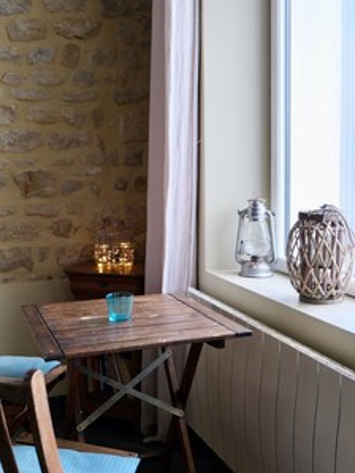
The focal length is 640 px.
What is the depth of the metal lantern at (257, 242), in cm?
247.9
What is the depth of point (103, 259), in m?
2.941
